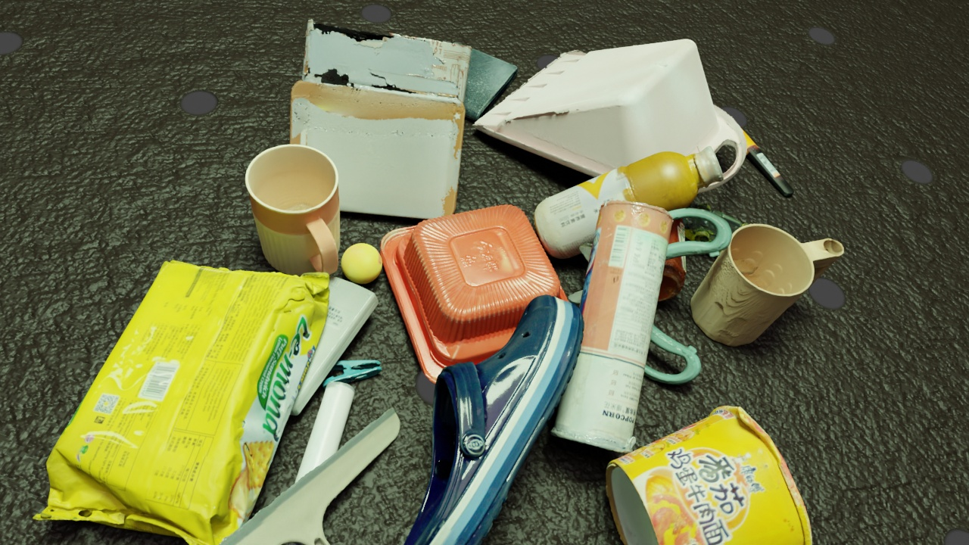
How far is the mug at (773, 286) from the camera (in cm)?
70.2
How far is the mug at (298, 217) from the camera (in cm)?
66.8
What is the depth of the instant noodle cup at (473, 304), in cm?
67.8
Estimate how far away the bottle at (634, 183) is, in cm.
70.9
